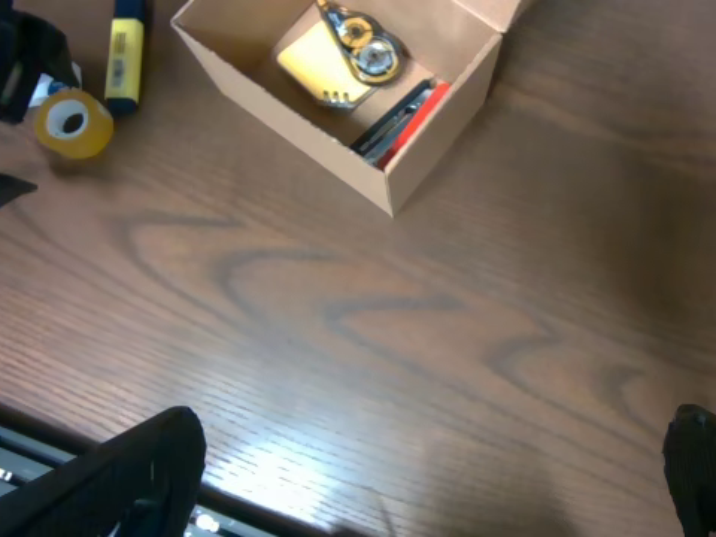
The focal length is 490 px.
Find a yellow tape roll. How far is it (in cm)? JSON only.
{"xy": [75, 120], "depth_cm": 40.1}
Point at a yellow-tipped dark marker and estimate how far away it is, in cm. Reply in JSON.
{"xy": [124, 72], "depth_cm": 41.2}
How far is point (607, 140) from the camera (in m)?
0.430
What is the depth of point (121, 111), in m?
0.418
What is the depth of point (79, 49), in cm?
43.2
